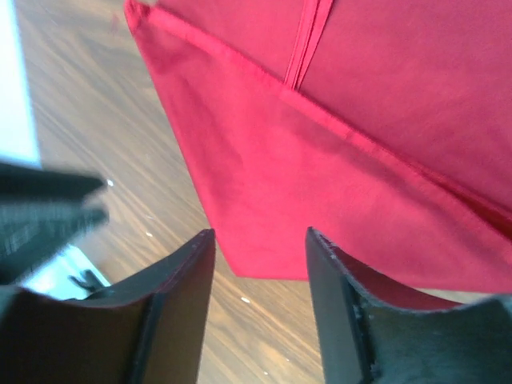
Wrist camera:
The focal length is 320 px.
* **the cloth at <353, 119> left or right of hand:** Right.
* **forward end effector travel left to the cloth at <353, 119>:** 6.8 cm.
